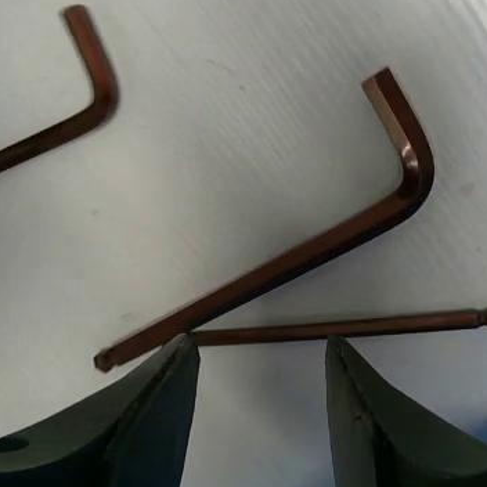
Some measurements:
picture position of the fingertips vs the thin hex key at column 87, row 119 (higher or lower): lower
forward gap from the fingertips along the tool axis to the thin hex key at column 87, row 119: 99 mm
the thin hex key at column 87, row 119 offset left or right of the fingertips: 70 mm to the left
